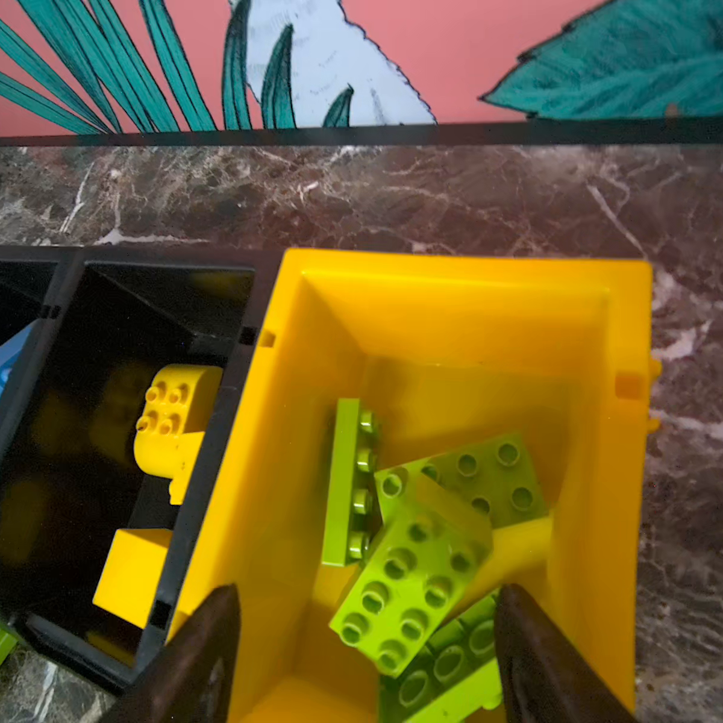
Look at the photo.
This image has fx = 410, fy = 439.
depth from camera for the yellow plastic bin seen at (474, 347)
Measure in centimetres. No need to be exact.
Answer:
About 17 cm.
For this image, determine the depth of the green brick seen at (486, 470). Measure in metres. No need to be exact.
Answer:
0.16 m from the camera.
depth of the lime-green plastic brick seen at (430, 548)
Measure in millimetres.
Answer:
Depth: 137 mm.
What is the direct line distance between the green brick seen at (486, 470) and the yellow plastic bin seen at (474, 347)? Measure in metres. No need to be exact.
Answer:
roughly 0.05 m
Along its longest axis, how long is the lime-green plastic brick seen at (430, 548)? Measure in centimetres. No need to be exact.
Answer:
around 6 cm
